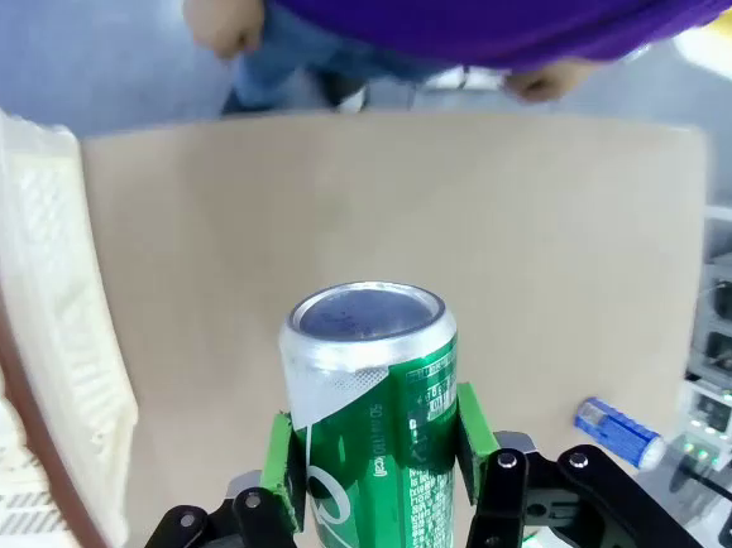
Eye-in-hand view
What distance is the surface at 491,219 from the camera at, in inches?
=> 17.4
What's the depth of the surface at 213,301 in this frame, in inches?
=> 14.6
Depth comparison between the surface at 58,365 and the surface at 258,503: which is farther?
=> surface at 58,365
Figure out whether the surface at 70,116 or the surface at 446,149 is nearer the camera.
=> surface at 446,149
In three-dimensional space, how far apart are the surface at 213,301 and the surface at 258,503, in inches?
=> 11.6
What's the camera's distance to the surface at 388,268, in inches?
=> 16.4
